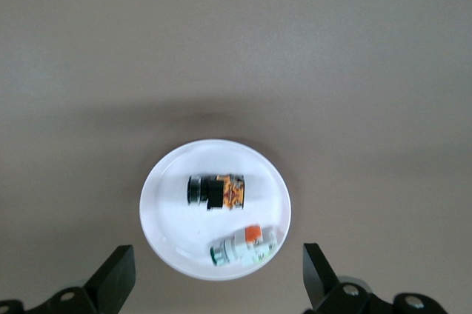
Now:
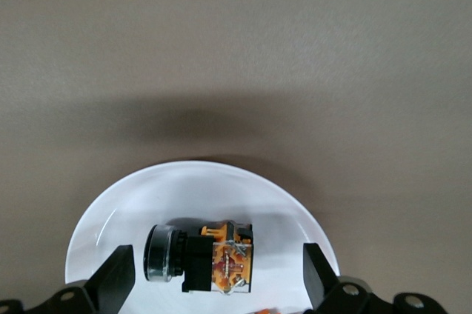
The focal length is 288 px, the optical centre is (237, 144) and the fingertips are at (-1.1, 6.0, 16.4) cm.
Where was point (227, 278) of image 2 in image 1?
[230, 202]
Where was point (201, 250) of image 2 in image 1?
[217, 187]
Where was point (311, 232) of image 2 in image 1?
[276, 180]
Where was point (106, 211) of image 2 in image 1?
[162, 170]
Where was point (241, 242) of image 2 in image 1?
[238, 182]
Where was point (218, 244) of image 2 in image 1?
[226, 183]
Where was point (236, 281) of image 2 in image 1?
[235, 203]
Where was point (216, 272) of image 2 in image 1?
[225, 198]
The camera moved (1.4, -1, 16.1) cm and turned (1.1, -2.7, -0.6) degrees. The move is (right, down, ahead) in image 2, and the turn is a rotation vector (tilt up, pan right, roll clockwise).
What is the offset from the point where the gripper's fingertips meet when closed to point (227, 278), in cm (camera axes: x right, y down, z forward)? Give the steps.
Match in image 1: (230, 202)
Lens distortion: small
Corrected for the turn = (230, 202) rotated by (-1.1, 2.7, 0.6) degrees = (243, 208)
Shift in y = 208 - 278 = -70 px
Pixels from centre = 208 - 144 = 64 px
Depth = (focal length * move down - pixels from centre * move ahead) / shift = (288 * (-1) - 64 * 16.1) / (-70) = (-288 - 1030.4) / (-70) = -1318.4 / (-70) = 18.8 cm
Right of the camera = (x - centre x) * depth / focal length = (227 - 237) * 18.8 / 288 = -0.7 cm
Down from the camera = (y - centre y) * depth / focal length = (278 - 144) * 18.8 / 288 = 8.7 cm
Offset = (right, down, depth) - fingertips = (-0.7, 8.7, 18.8) - (-1.1, 6.0, 16.4) = (0.4, 2.7, 2.4) cm
Between the fingers? no
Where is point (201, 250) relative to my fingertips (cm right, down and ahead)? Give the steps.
Match in image 1: (217, 187)
Lens distortion: small
Corrected for the turn = (217, 187) rotated by (-1.1, 2.7, 0.6) degrees = (230, 192)
Shift in y = 192 - 250 = -58 px
Pixels from centre = 192 - 144 = 48 px
Depth = (focal length * move down - pixels from centre * move ahead) / shift = (288 * (-1) - 48 * 16.1) / (-58) = (-288 - 772.8) / (-58) = -1060.8 / (-58) = 18.3 cm
Right of the camera = (x - centre x) * depth / focal length = (201 - 237) * 18.3 / 288 = -2.3 cm
Down from the camera = (y - centre y) * depth / focal length = (250 - 144) * 18.3 / 288 = 6.7 cm
Offset = (right, down, depth) - fingertips = (-2.3, 6.7, 18.3) - (-1.1, 6.0, 16.4) = (-1.2, 0.7, 1.9) cm
Between the fingers? no
